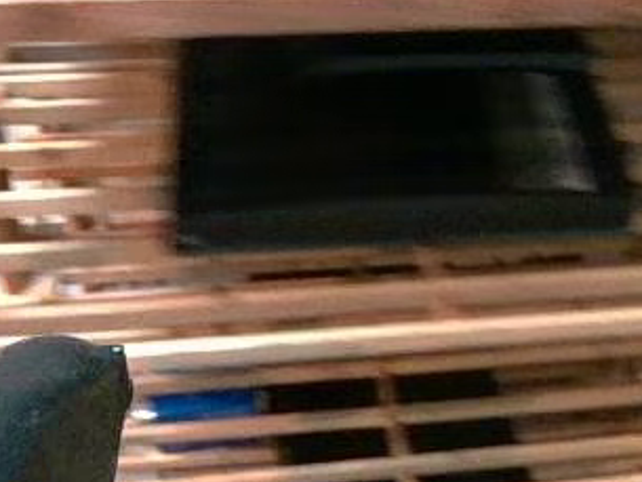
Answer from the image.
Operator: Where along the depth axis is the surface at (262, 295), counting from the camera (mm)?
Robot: 437 millimetres
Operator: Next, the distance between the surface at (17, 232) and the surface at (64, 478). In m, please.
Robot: 0.515 metres
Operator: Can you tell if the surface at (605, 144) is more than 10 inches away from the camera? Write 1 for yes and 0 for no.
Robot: 1
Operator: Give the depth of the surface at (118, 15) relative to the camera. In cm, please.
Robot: 28.6 centimetres
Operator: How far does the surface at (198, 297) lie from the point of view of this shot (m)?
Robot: 0.439 metres
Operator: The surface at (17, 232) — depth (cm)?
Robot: 56.3 centimetres
